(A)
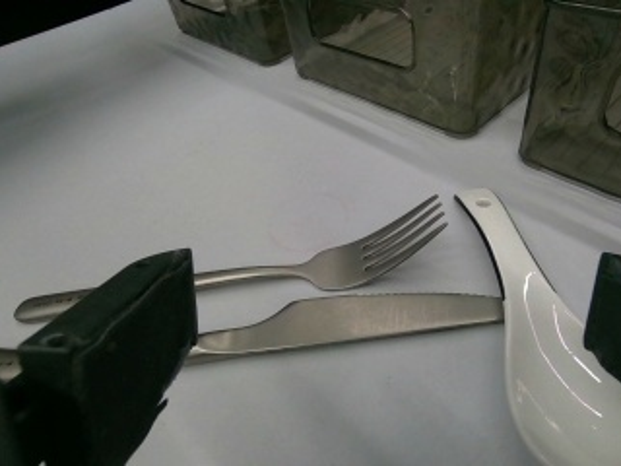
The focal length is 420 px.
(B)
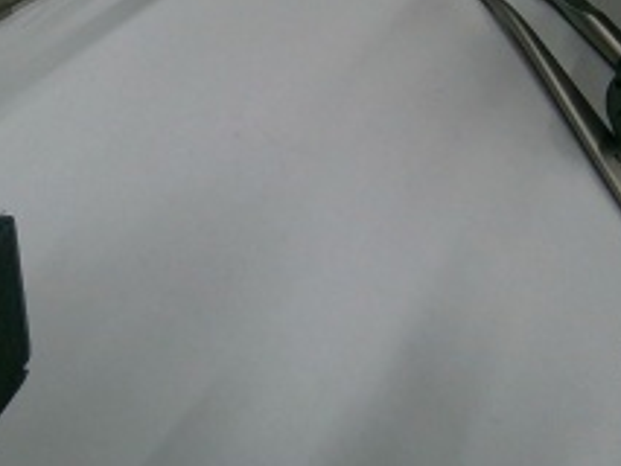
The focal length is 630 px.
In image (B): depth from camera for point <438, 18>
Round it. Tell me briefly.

Depth: 24 cm.

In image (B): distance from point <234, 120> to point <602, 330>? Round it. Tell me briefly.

Looks like 11 cm.

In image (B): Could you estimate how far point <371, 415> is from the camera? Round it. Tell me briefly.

It's 14 cm away.

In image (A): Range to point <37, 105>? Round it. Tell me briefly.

35 cm, roughly.

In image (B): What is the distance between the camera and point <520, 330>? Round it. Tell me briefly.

Around 16 cm.

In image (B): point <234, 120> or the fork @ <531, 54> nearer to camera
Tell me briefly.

I'd say point <234, 120>.

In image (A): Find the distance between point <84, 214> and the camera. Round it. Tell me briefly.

That's 24 cm.

